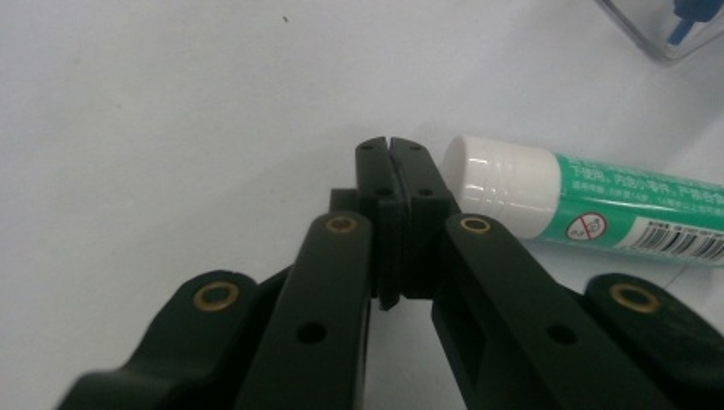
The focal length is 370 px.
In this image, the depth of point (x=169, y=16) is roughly 12.1 centimetres.
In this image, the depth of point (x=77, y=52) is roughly 11.5 centimetres.
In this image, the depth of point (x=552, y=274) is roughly 11.6 centimetres.
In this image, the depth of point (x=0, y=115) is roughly 10.8 centimetres.
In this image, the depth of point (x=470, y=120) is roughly 12.4 centimetres.
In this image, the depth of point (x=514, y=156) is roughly 9.6 centimetres.
